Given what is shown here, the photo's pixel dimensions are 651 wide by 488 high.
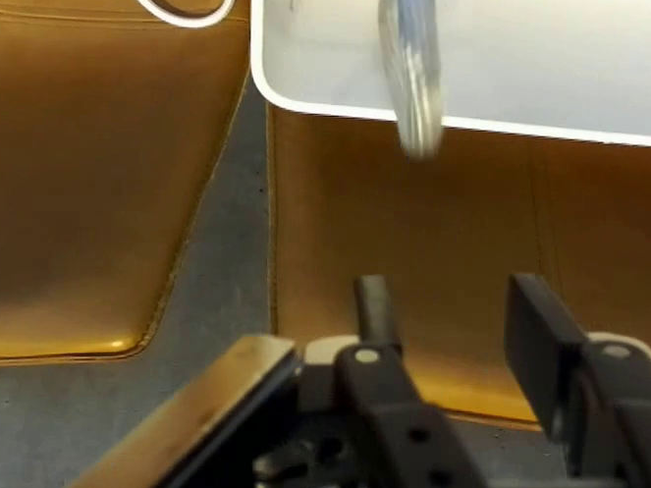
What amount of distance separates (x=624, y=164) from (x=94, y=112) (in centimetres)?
36.7

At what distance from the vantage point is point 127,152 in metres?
0.465

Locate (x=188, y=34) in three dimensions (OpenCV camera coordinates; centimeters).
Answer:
(-9.7, -14.8, 51.1)

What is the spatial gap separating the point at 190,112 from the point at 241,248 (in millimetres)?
183

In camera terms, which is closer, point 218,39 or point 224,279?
point 218,39

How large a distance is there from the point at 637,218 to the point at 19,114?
16.68 inches

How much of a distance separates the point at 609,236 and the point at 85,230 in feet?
1.091

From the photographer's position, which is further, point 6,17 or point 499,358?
point 6,17

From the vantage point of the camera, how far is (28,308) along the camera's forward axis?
1.335ft

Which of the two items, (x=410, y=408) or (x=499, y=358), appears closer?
(x=410, y=408)

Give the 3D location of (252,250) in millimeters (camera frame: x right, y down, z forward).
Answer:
(-64, 6, 636)

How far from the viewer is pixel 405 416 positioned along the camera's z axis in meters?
0.100

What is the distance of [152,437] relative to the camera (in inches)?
4.12

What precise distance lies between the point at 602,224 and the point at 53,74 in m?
0.393

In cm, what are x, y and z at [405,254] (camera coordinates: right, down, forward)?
(5.1, 0.7, 45.8)

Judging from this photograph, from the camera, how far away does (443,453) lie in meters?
0.092

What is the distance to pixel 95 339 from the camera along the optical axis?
15.44 inches

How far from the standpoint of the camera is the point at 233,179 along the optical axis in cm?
67.4

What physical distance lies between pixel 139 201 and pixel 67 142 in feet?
0.254

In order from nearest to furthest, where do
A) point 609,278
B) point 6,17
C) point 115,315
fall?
point 115,315 < point 609,278 < point 6,17

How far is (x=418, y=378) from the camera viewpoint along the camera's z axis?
0.414m

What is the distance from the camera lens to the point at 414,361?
0.419 metres

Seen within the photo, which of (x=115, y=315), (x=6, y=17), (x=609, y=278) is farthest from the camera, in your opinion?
(x=6, y=17)
